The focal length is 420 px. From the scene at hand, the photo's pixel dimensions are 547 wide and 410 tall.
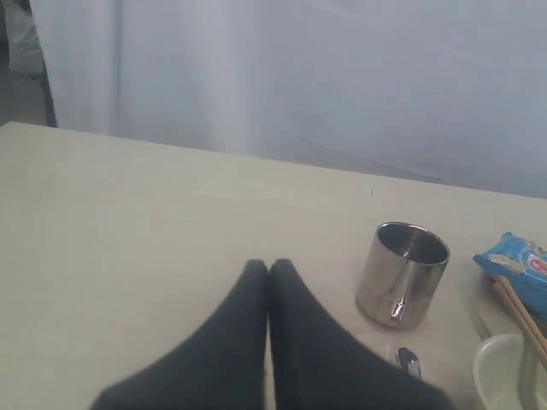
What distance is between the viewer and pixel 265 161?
0.74 m

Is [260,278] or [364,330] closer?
[260,278]

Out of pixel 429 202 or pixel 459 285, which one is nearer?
pixel 459 285

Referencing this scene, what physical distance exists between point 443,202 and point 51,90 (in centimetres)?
74.0

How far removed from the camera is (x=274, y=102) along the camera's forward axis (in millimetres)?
834

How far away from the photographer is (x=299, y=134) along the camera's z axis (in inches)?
34.11

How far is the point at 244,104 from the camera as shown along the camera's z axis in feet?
2.74

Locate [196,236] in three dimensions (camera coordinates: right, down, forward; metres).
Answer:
(-0.093, 0.061, 0.516)

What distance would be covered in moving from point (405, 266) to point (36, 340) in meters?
0.32

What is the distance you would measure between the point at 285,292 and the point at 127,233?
1.448 feet

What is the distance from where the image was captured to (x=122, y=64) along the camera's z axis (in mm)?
789

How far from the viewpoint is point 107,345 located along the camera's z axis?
360 millimetres

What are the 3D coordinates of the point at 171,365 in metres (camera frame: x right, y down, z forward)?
(-0.016, 0.028, 0.066)

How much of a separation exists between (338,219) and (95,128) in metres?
0.54

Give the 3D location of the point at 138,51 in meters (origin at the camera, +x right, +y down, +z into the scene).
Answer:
(-0.246, -0.247, 0.778)

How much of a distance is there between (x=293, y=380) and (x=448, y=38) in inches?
32.34

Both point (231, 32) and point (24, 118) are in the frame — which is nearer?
point (231, 32)

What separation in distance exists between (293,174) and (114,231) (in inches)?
12.45

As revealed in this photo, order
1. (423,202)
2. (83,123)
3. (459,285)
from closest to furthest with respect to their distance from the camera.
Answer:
(459,285) → (423,202) → (83,123)

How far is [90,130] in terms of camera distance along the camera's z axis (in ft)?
2.79

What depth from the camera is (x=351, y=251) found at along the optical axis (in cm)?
53.8

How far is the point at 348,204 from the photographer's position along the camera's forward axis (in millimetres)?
648

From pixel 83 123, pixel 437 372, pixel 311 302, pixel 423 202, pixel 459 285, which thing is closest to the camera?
pixel 311 302
